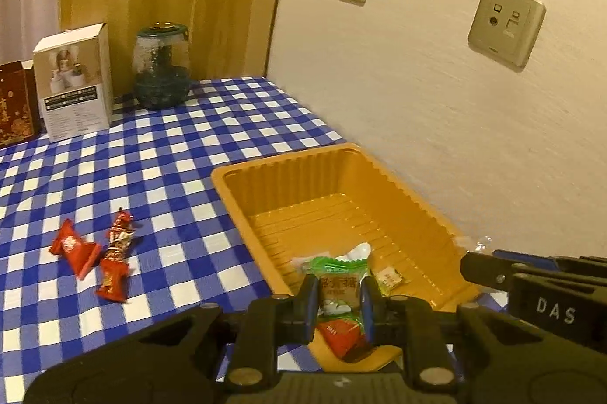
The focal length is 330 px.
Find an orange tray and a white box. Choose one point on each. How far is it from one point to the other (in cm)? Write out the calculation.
Orange tray: pixel (331, 198), depth ≈ 46.4 cm
White box: pixel (78, 95), depth ≈ 41.7 cm
Gap in the image plane ≈ 48.7 cm
Depth gap = 46.4 − 41.7 = 4.7 cm
Total distance = √(gap in the image plane² + depth gap²) = √(48.7² + 4.7²) = 48.9 cm
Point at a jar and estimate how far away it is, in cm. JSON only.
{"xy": [161, 50], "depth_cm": 49.7}
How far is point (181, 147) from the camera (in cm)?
49.2
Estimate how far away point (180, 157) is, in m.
0.472
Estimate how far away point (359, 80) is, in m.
0.546
